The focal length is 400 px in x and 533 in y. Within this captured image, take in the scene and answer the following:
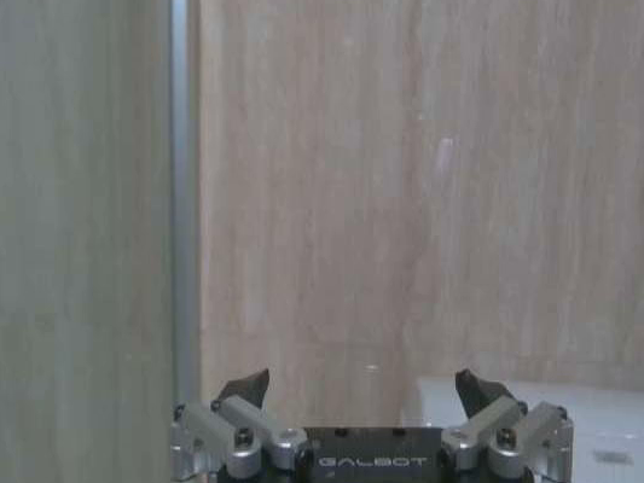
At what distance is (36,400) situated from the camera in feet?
2.31

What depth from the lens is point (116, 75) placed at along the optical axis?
645 millimetres

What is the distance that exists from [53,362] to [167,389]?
21.5cm

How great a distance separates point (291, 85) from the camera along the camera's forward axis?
25.18 inches

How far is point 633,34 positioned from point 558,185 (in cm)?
21.0

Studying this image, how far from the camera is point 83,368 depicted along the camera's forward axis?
0.69m

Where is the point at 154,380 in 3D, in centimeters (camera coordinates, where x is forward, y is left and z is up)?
(64.8, 27.2, -17.1)

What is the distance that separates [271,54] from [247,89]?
0.06 metres

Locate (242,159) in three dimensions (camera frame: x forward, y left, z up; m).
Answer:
(0.649, 0.129, 0.097)

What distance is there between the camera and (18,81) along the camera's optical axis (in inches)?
26.08

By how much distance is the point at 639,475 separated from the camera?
38.2cm

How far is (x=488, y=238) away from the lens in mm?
638

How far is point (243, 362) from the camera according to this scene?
26.00 inches

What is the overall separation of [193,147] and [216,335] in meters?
0.23

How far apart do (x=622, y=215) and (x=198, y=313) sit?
718 millimetres

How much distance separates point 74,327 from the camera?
0.69 meters

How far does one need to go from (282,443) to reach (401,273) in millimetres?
540

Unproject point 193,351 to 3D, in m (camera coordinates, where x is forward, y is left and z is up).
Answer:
(0.664, 0.214, -0.140)
